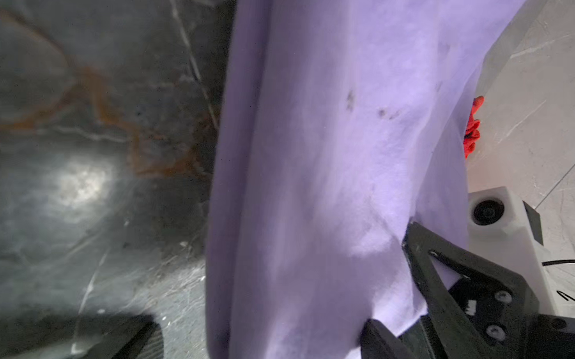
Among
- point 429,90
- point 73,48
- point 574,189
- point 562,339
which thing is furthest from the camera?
point 574,189

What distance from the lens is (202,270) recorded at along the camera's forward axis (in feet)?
0.311

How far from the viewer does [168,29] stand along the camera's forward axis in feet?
0.154

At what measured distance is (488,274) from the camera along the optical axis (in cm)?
13.5

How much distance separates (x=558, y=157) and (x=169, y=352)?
713 millimetres

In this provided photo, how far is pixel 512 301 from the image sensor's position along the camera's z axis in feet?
0.422

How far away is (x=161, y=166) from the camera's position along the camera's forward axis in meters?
0.060

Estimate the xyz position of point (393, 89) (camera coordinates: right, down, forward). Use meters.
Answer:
(0.031, -0.025, 0.082)

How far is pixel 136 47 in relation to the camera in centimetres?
4.4

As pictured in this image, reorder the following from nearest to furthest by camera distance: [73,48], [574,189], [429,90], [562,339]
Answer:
1. [73,48]
2. [429,90]
3. [562,339]
4. [574,189]

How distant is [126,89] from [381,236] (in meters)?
0.107

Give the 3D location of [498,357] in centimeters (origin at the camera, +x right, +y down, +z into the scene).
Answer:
(9.5, 7.6, 12.6)

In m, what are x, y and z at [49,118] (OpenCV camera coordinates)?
(-0.038, -0.009, 0.039)

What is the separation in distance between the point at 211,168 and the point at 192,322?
0.074 meters

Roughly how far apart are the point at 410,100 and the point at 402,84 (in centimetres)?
1.0

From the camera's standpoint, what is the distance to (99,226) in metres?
0.054

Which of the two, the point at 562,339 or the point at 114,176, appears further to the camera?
the point at 562,339

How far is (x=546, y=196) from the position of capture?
0.555m

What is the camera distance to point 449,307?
0.134 metres

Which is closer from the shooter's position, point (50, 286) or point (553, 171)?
point (50, 286)

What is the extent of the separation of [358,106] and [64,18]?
6.4 cm

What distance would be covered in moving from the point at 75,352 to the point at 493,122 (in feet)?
2.384

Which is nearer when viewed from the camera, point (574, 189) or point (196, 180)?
point (196, 180)
